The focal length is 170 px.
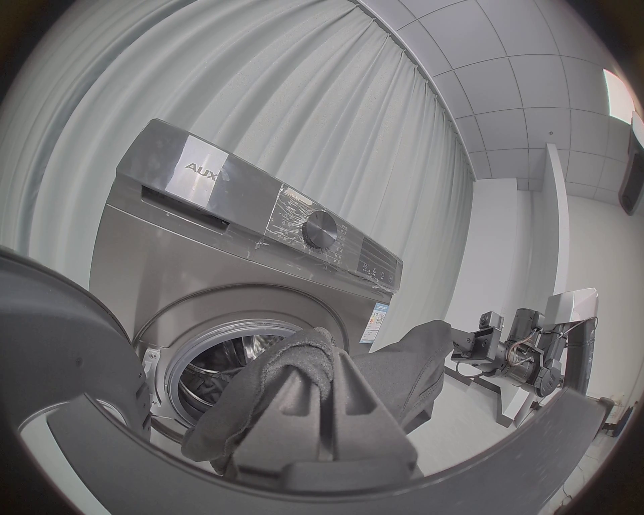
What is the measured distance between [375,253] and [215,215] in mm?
312

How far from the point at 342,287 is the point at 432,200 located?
4.737 feet

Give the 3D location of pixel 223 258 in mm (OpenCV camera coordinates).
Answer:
(-128, 2, 210)

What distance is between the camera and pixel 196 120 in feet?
1.516

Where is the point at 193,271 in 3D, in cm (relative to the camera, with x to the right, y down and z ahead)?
(-16.4, 1.9, 19.2)

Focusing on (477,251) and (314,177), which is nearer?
(314,177)

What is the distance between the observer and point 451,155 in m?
1.522

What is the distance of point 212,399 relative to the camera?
13.50 inches

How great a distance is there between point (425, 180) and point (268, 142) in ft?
3.998

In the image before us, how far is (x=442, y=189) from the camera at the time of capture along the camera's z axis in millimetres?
1406

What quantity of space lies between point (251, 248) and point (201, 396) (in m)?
0.474

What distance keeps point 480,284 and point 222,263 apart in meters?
2.665

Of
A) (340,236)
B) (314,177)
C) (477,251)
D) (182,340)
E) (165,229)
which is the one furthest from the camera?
(477,251)

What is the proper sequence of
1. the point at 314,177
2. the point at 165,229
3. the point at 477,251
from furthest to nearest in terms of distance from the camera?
1. the point at 477,251
2. the point at 314,177
3. the point at 165,229

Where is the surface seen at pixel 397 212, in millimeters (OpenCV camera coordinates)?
(488, -288, 1048)

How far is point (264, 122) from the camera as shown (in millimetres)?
605

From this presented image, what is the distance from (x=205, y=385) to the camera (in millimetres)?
383

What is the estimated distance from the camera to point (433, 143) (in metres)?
1.260

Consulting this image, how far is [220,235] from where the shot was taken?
20.3 cm

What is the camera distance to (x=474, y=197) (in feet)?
6.758

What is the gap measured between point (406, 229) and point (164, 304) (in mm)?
1275
